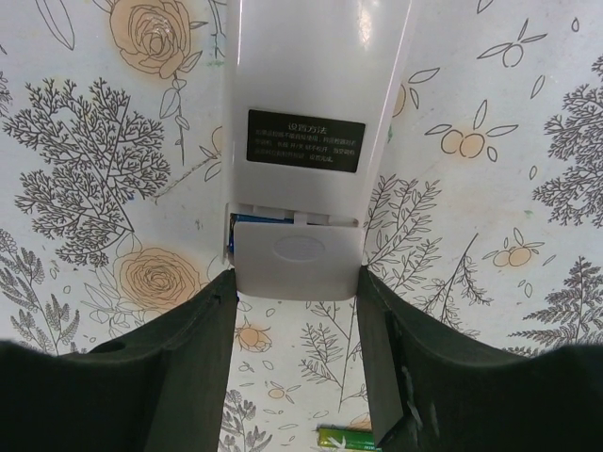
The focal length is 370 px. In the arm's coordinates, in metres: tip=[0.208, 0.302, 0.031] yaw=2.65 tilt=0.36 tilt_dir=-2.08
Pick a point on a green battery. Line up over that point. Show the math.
Green battery: at (337, 438)
Going straight down, the gripper lands at: (298, 277)
Gap right in the image ≈ 0.023 m
Gap up in the image ≈ -0.135 m
Image right, in the arm's axes = (cos(yaw), sin(yaw)) = (cos(2.65), sin(2.65)) = (-0.882, 0.472)
Image up, in the arm's axes = (-sin(yaw), cos(yaw)) = (-0.472, -0.882)
Move = gap right × image right + gap up × image up = 0.023 × (-0.882, 0.472) + (-0.135) × (-0.472, -0.882) = (0.043, 0.130) m
Target = tip + move = (0.208, 0.302) + (0.043, 0.130) = (0.251, 0.432) m
Distance to move = √(0.043² + 0.130²) = 0.137 m
Lined up before moving (within 0.02 m)? 0.137 ≥ 0.02, so no
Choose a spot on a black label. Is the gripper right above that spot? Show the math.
Black label: at (281, 138)
Going straight down, the gripper lands at: (298, 277)
Gap right in the image ≈ -0.005 m
Gap up in the image ≈ 0.058 m
Image right, in the arm's axes = (cos(yaw), sin(yaw)) = (cos(2.65), sin(2.65)) = (-0.882, 0.472)
Image up, in the arm's axes = (-sin(yaw), cos(yaw)) = (-0.472, -0.882)
Move = gap right × image right + gap up × image up = -0.005 × (-0.882, 0.472) + 0.058 × (-0.472, -0.882) = (-0.023, -0.054) m
Target = tip + move = (0.208, 0.302) + (-0.023, -0.054) = (0.185, 0.248) m
Distance to move = √((-0.023)² + (-0.054)²) = 0.059 m
Lined up (within 0.02 m)? 0.059 ≥ 0.02, so no
